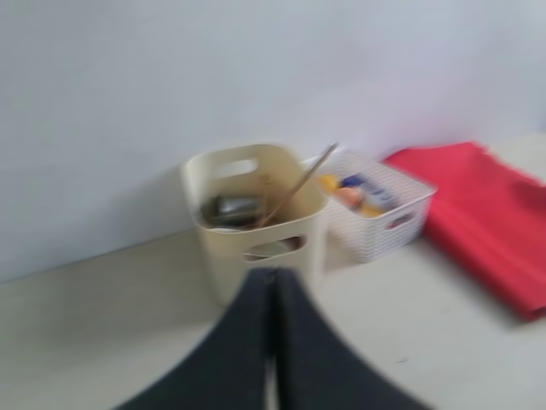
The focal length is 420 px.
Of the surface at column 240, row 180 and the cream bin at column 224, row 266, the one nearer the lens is the cream bin at column 224, row 266.
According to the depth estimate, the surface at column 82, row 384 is 50.0 centimetres from the camera.
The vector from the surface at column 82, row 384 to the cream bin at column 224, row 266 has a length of 21.1 centimetres.
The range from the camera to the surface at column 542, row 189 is 76.8 centimetres.
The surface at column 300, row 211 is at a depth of 66.0 centimetres.
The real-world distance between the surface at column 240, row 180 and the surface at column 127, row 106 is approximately 22.6 centimetres.
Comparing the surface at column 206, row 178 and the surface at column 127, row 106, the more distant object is the surface at column 206, row 178.
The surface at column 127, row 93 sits 61.1 centimetres from the camera.
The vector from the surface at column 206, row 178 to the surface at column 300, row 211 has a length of 17.4 centimetres.
